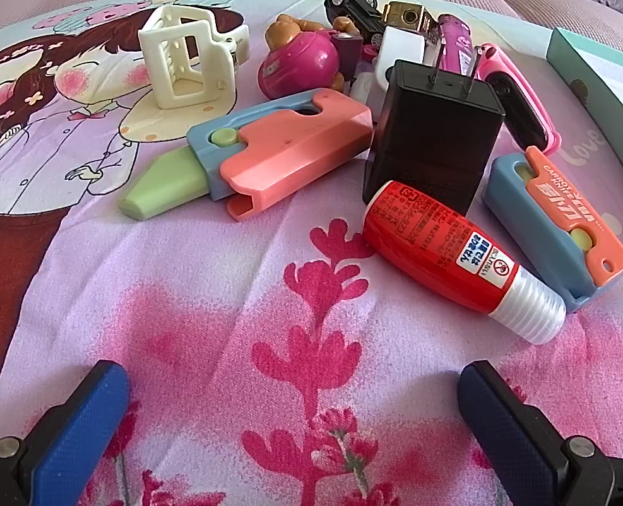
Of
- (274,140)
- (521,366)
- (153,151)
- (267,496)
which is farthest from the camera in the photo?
(153,151)

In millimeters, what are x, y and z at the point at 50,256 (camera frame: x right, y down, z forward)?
(-97, 1, 122)

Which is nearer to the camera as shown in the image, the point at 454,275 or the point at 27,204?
the point at 454,275

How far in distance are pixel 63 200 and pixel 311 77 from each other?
12.3cm

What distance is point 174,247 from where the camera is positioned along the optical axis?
0.420 feet

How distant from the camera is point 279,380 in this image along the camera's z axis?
103 mm

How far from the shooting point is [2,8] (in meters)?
0.474

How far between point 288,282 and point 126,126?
125mm

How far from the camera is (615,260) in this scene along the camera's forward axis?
11.2 cm

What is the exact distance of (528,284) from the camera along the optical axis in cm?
11.0

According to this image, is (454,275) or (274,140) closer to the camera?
(454,275)

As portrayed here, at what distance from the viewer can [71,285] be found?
0.116 metres

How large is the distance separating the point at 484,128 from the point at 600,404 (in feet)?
0.335

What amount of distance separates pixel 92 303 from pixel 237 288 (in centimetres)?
5.0

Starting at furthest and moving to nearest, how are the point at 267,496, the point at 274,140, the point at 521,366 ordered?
the point at 274,140
the point at 521,366
the point at 267,496

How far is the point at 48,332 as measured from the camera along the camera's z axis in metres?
0.105

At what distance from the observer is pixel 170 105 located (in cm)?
18.5

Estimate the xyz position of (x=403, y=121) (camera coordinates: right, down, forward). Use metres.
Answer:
(0.030, -0.042, 0.118)

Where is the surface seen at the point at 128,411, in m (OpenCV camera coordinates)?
(-0.051, 0.045, 0.094)

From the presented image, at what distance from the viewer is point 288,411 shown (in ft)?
0.320

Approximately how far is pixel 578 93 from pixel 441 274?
215 millimetres

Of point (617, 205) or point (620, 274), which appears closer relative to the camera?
point (620, 274)

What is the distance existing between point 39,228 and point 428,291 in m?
0.151
